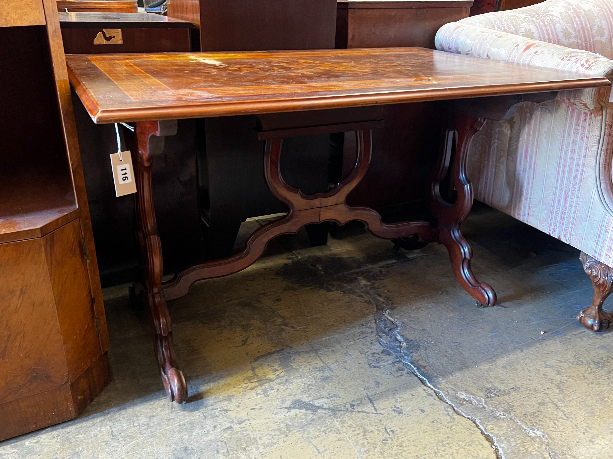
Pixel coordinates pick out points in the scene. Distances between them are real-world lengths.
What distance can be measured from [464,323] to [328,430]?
706mm

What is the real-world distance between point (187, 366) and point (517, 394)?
3.21ft

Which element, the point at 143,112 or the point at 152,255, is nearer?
the point at 143,112

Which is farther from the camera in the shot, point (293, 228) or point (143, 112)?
point (293, 228)

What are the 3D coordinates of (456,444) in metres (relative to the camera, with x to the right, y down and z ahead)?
(0.38, 0.55, 1.37)

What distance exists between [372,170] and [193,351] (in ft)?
3.72

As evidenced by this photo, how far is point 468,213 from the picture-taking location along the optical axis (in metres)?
1.96

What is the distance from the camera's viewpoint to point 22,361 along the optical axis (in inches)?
51.1

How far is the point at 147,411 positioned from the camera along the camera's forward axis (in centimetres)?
145

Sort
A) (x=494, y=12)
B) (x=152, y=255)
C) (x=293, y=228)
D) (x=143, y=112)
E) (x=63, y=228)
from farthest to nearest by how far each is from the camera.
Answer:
(x=494, y=12), (x=293, y=228), (x=152, y=255), (x=63, y=228), (x=143, y=112)

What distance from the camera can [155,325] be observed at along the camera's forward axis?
157 centimetres

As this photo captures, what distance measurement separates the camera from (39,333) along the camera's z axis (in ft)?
4.26

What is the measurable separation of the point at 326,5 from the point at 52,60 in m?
1.05

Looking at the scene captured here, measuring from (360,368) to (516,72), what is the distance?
39.8 inches

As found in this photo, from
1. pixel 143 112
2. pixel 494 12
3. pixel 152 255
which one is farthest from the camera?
pixel 494 12

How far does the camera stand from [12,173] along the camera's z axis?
1.52 meters

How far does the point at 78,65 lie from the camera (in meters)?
1.46

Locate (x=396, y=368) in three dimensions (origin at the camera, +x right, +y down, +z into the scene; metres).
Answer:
(0.28, 0.43, 1.64)

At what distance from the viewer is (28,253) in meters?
1.22

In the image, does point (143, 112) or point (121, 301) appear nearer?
point (143, 112)

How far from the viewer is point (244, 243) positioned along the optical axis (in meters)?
1.99

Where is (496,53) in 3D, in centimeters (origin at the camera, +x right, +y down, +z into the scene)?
(67, -62, 189)

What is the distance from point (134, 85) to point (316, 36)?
3.08ft
